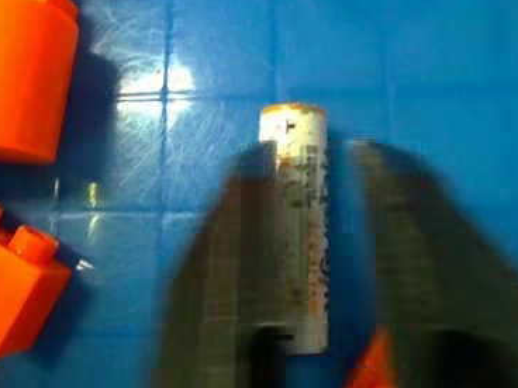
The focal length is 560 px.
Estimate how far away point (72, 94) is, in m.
0.13
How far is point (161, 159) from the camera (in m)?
0.13
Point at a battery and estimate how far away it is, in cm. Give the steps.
Location: (300, 224)
Opposite edges: (291, 103), (307, 355)
Size in pixels = sqrt((307 - 291)**2 + (355 - 103)**2) = 253 px
Real size ~ 4.6 cm
Depth = focal length * real size / size in pixels = 560 * 4.6 / 253 = 10.2 cm
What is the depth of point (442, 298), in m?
0.06
